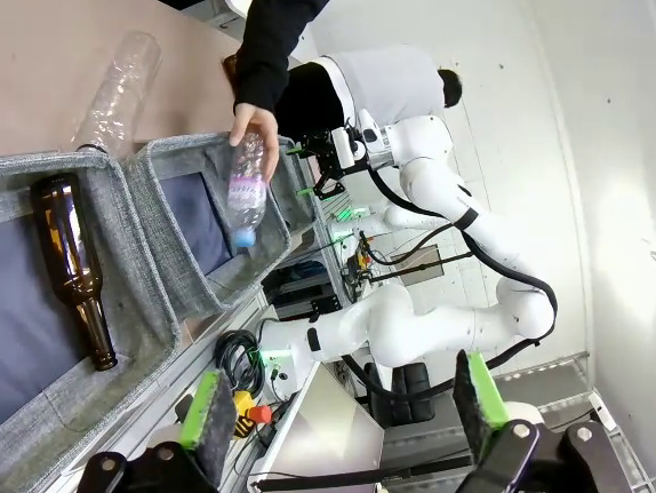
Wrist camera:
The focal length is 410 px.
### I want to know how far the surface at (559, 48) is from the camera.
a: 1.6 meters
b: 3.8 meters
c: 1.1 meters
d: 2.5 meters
d

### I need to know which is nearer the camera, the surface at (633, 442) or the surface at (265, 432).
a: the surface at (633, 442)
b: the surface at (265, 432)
b

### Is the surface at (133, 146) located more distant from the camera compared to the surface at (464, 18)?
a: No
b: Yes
a

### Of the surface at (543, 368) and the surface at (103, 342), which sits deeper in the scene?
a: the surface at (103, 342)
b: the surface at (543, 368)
b

